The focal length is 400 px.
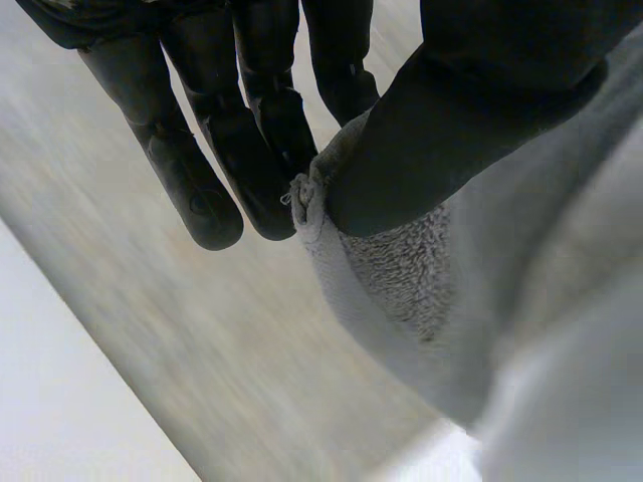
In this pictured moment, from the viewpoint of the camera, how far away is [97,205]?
1.766ft

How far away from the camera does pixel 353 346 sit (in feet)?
1.79

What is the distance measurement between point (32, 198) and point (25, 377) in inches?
9.24

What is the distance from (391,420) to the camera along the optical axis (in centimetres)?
54.3

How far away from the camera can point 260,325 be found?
0.55 metres

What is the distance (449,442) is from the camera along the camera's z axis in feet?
1.68

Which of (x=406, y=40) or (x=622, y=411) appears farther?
(x=406, y=40)

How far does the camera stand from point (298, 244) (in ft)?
1.81

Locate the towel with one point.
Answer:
(402,271)

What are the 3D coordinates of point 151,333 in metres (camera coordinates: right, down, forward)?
(-0.235, 0.123, 0.539)

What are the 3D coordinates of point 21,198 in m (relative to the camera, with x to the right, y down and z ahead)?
(-0.410, -0.063, 0.533)

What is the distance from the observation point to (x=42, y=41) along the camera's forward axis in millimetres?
536

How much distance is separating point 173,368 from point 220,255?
16.7cm

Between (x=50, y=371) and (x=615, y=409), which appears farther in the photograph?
(x=50, y=371)

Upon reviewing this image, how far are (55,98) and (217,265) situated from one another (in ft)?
1.05

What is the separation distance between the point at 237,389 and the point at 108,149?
0.38 meters

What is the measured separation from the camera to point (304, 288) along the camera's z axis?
21.58 inches
